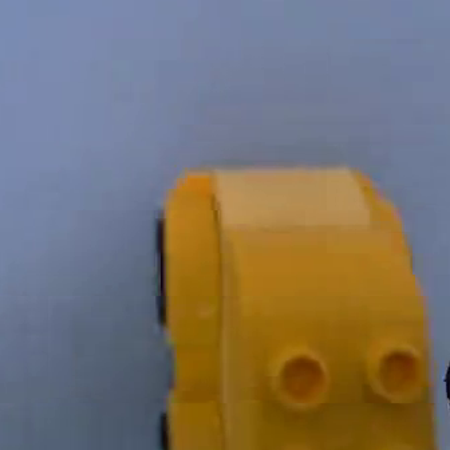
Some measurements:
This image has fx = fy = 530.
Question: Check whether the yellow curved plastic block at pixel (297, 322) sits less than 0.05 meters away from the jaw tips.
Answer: Yes

